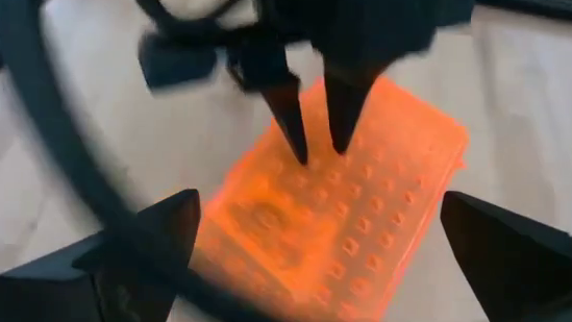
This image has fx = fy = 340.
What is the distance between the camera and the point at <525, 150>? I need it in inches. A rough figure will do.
13 in
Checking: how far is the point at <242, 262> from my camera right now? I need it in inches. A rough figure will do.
9 in
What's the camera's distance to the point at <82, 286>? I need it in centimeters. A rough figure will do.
6 cm
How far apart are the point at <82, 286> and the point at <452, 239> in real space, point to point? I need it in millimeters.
97 mm
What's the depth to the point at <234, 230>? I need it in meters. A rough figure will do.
0.23 m
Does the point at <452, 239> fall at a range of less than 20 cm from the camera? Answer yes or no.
yes
